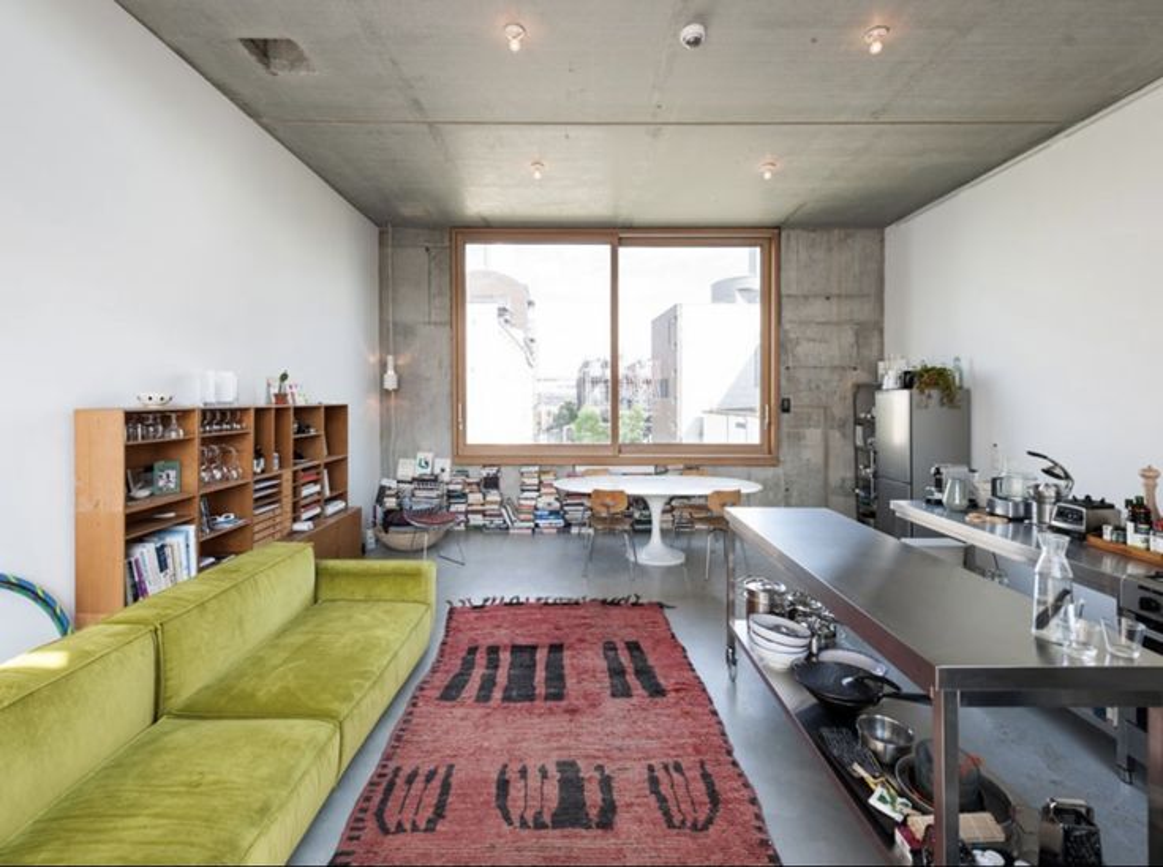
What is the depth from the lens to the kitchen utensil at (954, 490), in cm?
412.9
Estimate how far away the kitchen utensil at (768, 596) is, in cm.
325.8
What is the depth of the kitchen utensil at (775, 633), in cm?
290.5
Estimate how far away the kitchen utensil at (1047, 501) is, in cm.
351.2
